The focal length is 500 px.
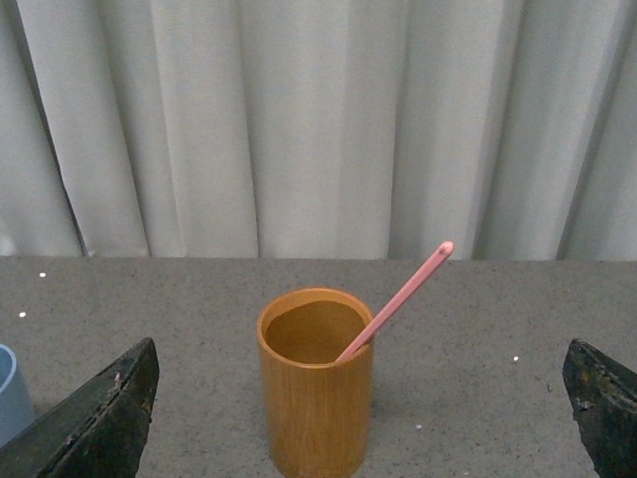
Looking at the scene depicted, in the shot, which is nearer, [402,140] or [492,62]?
[492,62]

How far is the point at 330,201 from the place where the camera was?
1.982 ft

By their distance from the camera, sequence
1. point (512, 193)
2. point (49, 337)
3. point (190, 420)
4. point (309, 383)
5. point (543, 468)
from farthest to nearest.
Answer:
1. point (512, 193)
2. point (49, 337)
3. point (190, 420)
4. point (543, 468)
5. point (309, 383)

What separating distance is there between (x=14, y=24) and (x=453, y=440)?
0.602 meters

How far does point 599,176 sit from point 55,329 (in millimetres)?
679

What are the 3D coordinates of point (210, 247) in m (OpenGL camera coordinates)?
(-0.139, -0.011, -0.635)

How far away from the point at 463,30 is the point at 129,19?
35.0 centimetres

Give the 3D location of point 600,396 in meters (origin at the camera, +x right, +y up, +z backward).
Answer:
(0.051, -0.028, -0.089)

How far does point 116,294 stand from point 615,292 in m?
0.590

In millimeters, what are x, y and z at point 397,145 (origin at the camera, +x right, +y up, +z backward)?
(97, 114, -608)

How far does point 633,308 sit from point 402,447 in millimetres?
344

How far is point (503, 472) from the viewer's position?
15.15 inches

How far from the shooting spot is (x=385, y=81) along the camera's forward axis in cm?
53.7

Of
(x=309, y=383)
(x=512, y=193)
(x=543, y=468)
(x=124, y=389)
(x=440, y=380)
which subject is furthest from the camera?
(x=512, y=193)

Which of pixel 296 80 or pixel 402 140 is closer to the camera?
pixel 296 80

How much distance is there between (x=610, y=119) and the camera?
601 millimetres

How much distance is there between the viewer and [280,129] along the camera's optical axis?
1.874 feet

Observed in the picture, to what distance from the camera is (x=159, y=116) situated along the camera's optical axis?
558 millimetres

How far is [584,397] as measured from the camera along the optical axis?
0.307ft

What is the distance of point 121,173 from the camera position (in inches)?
22.77

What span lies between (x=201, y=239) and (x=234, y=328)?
150mm

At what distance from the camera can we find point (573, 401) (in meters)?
0.098

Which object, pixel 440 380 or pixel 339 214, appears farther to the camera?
pixel 339 214
